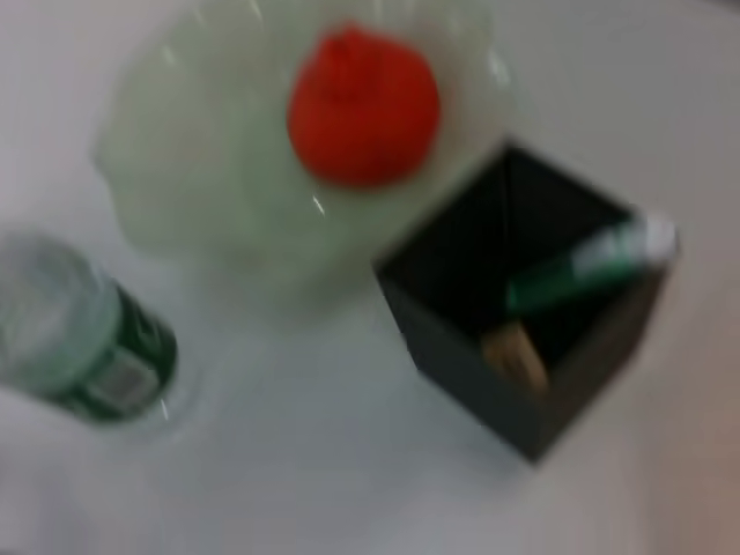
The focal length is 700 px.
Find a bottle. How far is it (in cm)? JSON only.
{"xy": [83, 349], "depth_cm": 25.7}
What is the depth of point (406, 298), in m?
0.236
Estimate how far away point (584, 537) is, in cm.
27.9
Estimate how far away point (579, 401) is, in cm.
27.4
